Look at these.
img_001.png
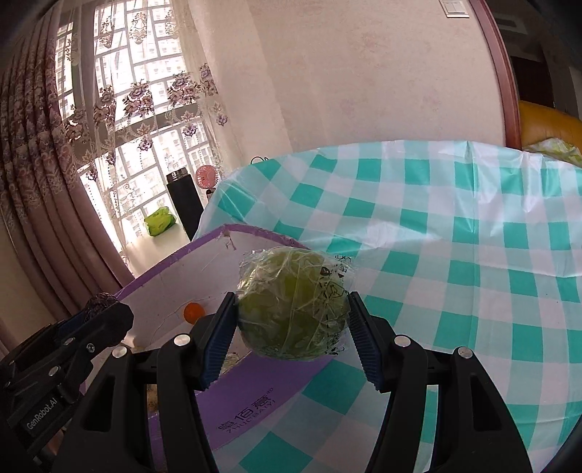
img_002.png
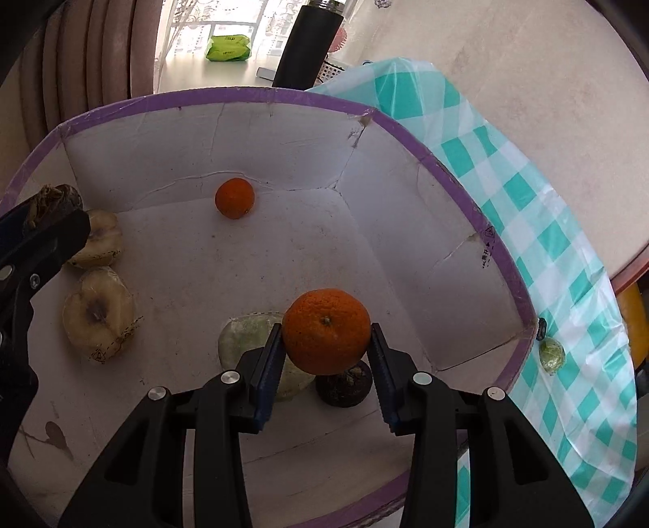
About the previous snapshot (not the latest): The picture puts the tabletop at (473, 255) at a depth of two hundred ninety-nine millimetres.
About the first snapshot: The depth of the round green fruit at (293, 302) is ninety-two millimetres.
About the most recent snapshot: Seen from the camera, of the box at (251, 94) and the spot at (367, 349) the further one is the box at (251, 94).
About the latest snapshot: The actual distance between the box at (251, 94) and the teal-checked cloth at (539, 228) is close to four hundred ninety millimetres.
